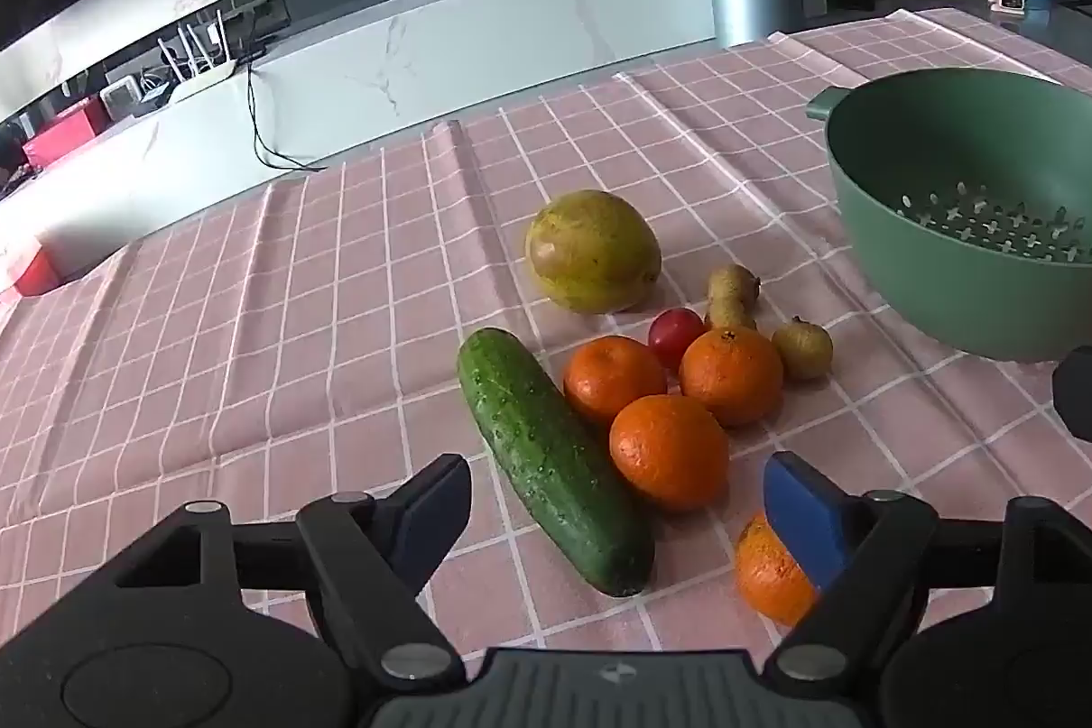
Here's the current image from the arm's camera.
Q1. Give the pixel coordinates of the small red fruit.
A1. column 674, row 335

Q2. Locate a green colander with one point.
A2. column 929, row 245

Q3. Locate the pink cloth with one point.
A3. column 254, row 335

